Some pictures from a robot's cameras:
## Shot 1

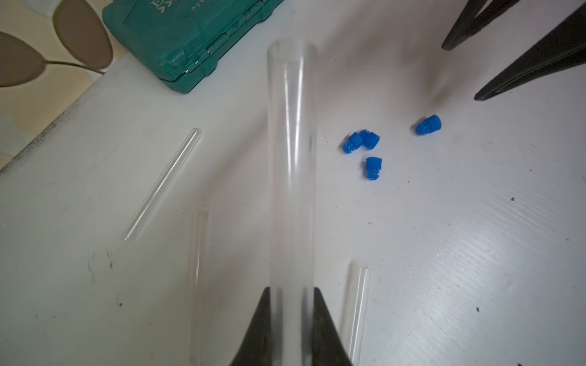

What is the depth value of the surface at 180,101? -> 0.303 m.
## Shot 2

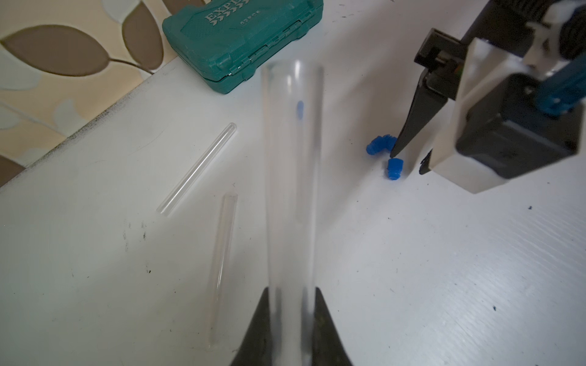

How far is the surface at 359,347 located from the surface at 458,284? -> 0.105 m.
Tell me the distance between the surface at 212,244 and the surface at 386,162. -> 0.226 m.
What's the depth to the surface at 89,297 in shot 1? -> 0.230 m.
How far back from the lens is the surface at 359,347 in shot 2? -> 0.180 m.
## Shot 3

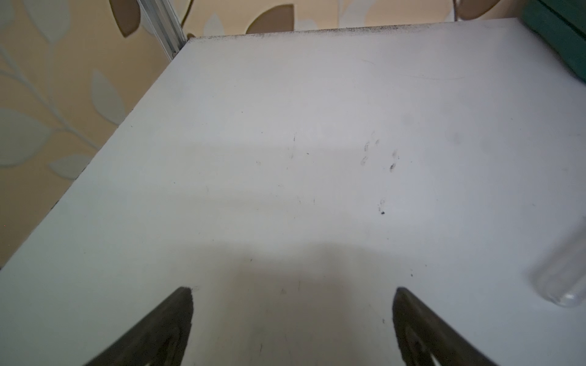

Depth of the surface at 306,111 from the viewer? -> 0.233 m.
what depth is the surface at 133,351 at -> 0.061 m.
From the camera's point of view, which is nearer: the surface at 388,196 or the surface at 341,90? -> The surface at 388,196.
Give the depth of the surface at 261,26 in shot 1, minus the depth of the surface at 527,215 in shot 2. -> 0.125 m.
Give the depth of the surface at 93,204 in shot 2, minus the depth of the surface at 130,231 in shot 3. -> 0.121 m.
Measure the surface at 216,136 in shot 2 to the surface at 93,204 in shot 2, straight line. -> 0.197 m.
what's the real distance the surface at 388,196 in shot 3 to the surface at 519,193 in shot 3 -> 0.096 m.
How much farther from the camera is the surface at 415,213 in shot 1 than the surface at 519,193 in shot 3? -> 0.048 m.
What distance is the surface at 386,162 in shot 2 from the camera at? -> 0.246 m.
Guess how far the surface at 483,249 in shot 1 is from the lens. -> 0.185 m.
